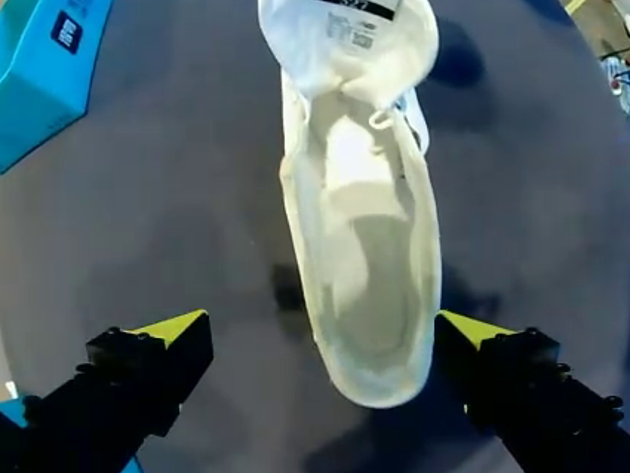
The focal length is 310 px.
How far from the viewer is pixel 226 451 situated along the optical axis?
0.250 m

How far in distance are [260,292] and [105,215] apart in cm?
19.8

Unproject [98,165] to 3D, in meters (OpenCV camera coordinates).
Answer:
(-0.256, -0.074, 0.298)

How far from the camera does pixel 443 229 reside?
0.769 feet

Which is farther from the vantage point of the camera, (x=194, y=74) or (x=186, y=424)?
(x=194, y=74)

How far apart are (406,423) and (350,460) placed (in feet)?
0.207

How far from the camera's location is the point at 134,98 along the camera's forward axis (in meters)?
0.297

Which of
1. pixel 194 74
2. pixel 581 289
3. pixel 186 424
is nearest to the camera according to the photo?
pixel 581 289

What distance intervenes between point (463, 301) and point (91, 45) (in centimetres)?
55.4

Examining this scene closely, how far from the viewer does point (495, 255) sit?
226mm

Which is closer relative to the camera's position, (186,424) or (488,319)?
(488,319)

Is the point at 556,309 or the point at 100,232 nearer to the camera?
the point at 556,309

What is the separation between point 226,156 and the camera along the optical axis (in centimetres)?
27.0

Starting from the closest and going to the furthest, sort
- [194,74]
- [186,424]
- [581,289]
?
[581,289] → [186,424] → [194,74]

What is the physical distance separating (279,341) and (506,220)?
0.213 meters

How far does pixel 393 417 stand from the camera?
22.9 centimetres

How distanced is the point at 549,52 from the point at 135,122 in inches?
18.39

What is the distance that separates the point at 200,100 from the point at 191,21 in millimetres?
127

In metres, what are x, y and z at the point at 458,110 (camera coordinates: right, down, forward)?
(0.127, -0.108, 0.238)

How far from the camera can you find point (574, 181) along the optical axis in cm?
21.5

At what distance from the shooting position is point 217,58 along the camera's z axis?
0.282 metres

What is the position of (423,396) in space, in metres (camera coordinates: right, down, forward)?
(0.088, 0.136, 0.227)

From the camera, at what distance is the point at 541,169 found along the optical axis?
222 mm
